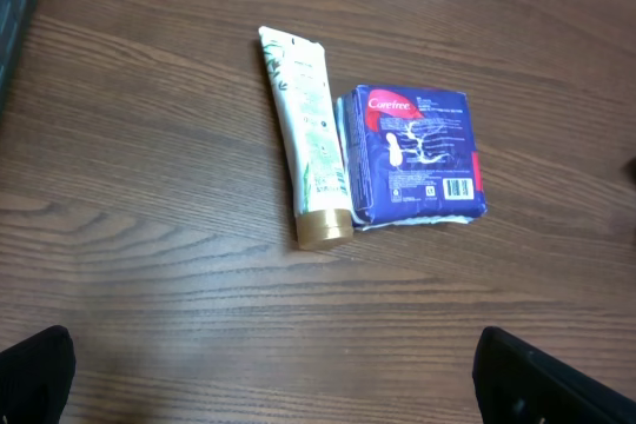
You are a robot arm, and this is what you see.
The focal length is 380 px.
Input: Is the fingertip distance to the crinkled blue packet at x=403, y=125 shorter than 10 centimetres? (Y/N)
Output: N
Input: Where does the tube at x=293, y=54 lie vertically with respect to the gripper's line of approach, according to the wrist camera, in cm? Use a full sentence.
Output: In the eye-in-hand camera, the up/down gap between the gripper's aim and the tube is 4.8 centimetres up.
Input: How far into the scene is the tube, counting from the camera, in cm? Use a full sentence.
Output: The range from the camera to the tube is 35.9 centimetres.
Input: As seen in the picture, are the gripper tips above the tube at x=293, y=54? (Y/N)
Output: N.
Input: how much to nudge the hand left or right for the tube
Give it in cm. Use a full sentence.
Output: Centering the tool tip on the tube calls for a sideways translation of 2.4 centimetres right.
